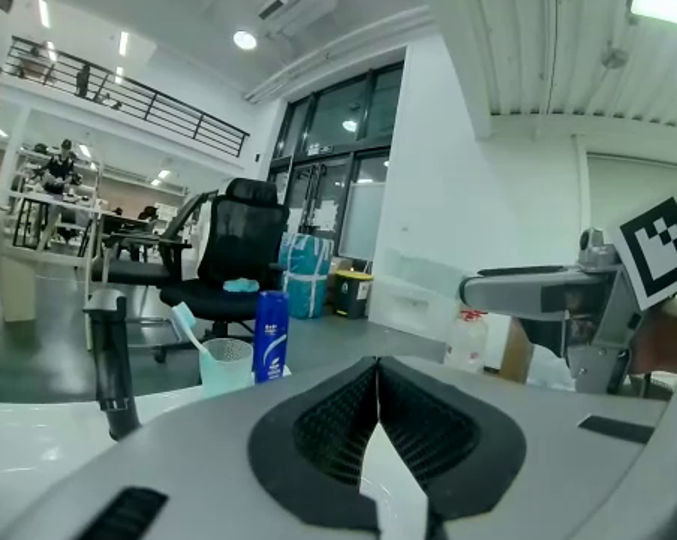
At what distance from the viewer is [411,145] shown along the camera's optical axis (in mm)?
2526

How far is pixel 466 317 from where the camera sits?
1533 millimetres

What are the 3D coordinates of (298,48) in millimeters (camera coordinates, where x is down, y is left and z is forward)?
(-4709, 1047, 3584)

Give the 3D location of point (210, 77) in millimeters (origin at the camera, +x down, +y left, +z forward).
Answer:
(-4254, 3105, 3831)

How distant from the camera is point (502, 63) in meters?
1.125

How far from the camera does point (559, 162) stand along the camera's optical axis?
1466 millimetres

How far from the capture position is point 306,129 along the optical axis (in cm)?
424.1

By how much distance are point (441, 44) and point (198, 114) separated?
4.951m

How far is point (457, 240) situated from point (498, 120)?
1.485 m

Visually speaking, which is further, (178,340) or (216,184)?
(216,184)

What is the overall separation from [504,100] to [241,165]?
5.199 m

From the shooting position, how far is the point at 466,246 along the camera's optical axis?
6.924ft

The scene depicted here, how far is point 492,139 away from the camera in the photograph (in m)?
1.900

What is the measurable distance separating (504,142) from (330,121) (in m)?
3.267

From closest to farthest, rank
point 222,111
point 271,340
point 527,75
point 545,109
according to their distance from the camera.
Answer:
point 271,340
point 527,75
point 545,109
point 222,111

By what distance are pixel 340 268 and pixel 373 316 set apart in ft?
2.552

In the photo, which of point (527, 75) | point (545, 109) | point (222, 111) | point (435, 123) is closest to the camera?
point (527, 75)

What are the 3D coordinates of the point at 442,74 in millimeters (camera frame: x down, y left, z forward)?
(-2699, -1351, 2215)

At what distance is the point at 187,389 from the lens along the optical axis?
31.4 cm

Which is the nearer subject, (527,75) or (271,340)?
(271,340)

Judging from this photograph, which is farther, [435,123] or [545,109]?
[435,123]

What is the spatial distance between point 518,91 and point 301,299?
10.016 feet

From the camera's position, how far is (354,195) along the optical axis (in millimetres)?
3438
